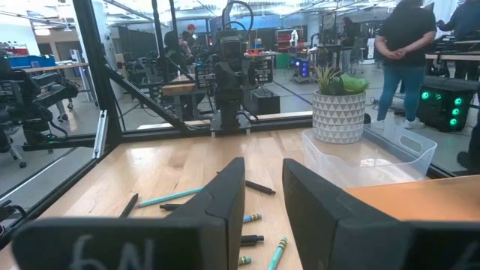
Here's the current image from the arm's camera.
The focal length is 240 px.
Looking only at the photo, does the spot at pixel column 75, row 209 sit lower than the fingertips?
Yes.

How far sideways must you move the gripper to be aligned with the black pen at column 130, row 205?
7.9 inches left, approximately.

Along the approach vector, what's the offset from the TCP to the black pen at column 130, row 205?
Around 10.0 inches forward.

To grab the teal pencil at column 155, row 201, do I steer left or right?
Left!

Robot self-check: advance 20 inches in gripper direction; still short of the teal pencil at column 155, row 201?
No.

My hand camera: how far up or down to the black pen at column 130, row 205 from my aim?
Offset is 8.3 inches down.

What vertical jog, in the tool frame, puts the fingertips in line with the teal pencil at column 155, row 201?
Should be 8.3 inches down.

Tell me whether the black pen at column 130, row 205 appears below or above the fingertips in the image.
The black pen at column 130, row 205 appears below the fingertips in the image.

